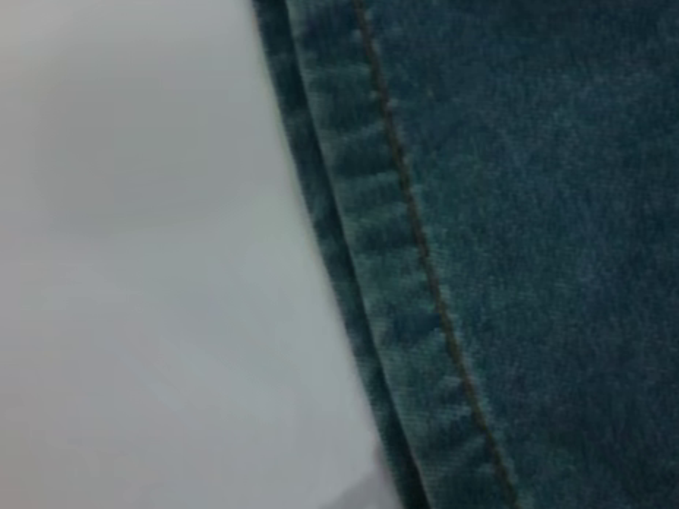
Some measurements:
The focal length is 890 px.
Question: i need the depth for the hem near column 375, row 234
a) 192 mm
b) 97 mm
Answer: a)

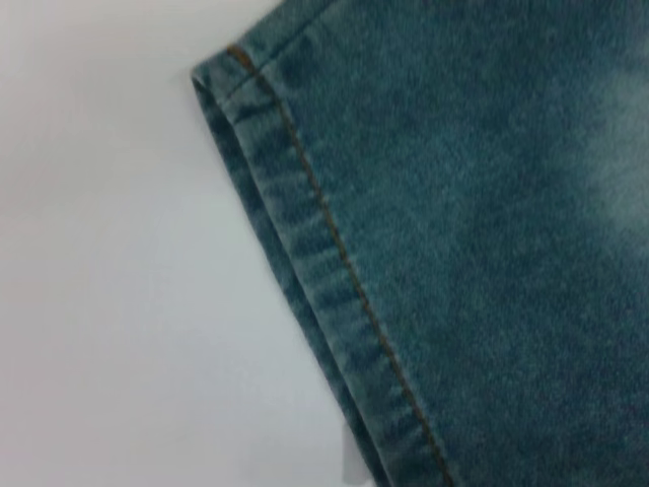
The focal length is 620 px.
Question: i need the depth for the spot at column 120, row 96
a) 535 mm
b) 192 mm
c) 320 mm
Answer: b)

